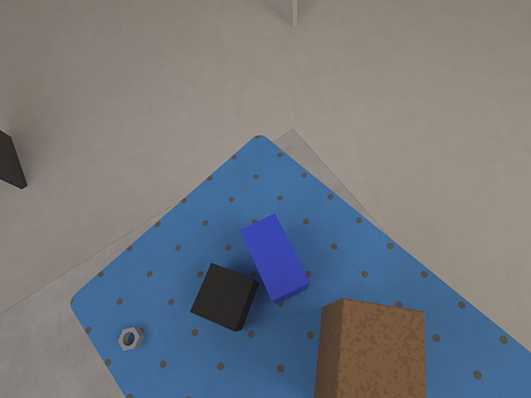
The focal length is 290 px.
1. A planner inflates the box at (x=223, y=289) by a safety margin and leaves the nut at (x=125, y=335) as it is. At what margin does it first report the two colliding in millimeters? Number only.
82
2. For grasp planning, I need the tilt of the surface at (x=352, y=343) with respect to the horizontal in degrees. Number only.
0
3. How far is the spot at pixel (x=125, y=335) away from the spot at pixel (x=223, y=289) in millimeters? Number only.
154
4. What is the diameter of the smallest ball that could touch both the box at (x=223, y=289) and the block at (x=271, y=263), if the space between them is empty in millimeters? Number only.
10
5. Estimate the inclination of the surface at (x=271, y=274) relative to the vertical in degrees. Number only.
90
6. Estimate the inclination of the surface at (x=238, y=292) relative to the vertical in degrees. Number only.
90
